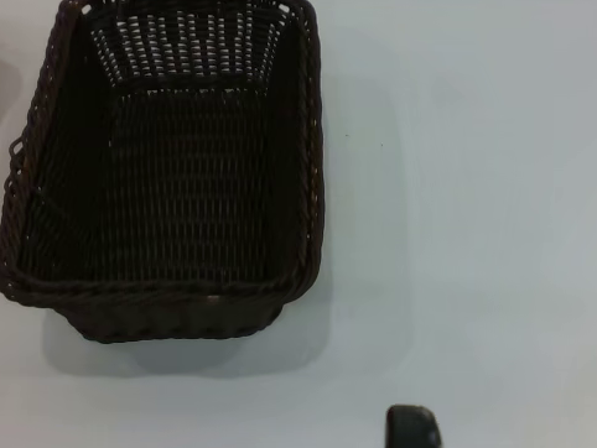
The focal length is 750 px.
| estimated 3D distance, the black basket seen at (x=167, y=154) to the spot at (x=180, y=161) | 14mm |
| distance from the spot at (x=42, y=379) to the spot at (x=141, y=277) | 100mm |
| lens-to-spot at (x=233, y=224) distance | 600mm |
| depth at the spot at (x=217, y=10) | 636mm |
